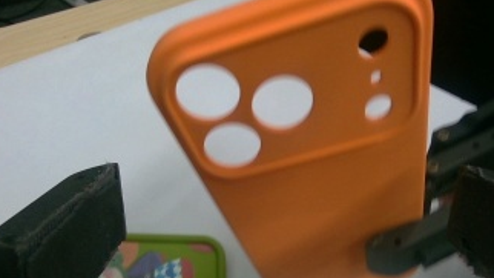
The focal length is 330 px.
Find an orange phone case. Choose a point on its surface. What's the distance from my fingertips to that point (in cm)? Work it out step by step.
Where the fingertips would meet: at (284, 175), depth ≈ 11.4 cm
Orange phone case: at (315, 146), depth ≈ 10.7 cm
Forward = object depth - fingertip depth = 10.7 - 11.4 = -0.7 cm
Right of the fingertips ≈ 0.9 cm
Down from the fingertips ≈ -1.0 cm
Total distance = √(forward² + right² + down²) = √((-0.7)² + 0.9² + (-1.0)²) = 1.5 cm
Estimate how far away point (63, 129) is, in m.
0.272
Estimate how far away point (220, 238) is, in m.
0.238
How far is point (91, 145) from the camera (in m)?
0.268
